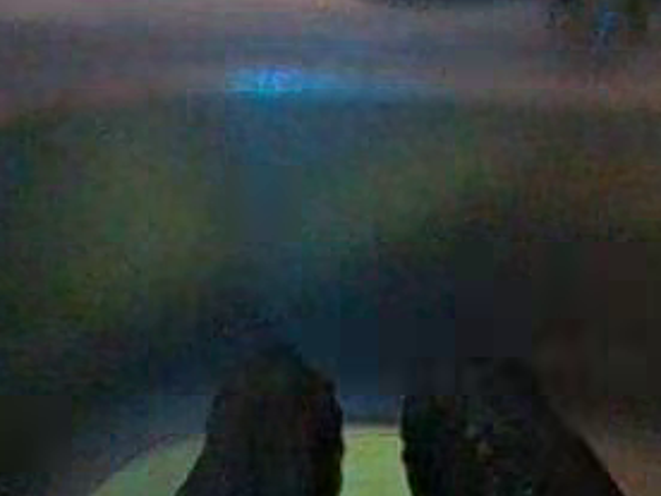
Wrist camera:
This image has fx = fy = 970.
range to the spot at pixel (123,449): 14.9 in
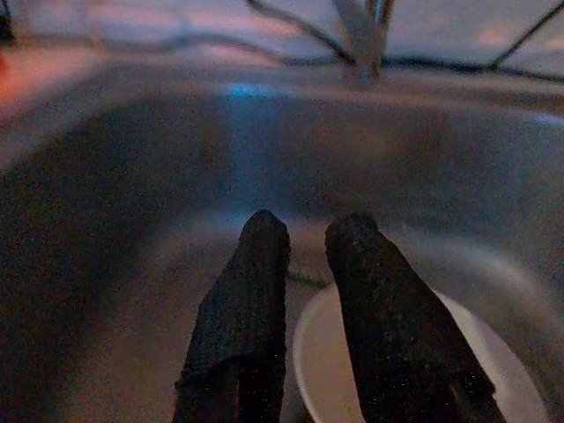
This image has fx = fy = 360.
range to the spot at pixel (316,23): 15.0 in
